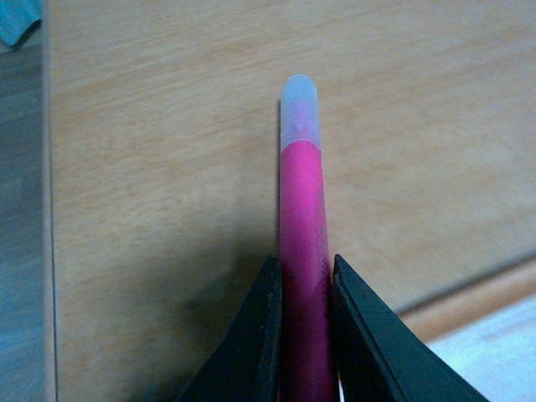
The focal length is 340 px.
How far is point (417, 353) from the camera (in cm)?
6.2
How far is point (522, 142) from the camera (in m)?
0.14
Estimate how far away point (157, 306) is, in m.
0.11
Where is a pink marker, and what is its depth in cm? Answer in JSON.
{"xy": [307, 372], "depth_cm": 7.7}
